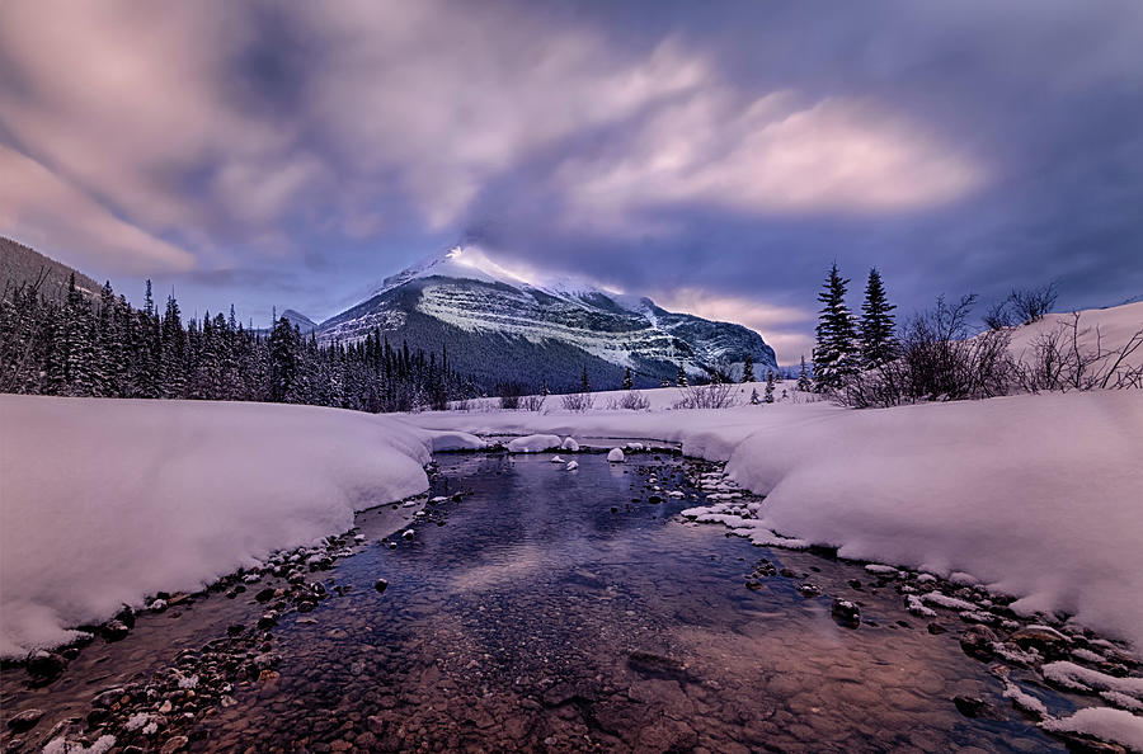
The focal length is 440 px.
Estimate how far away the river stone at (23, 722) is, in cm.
369.3
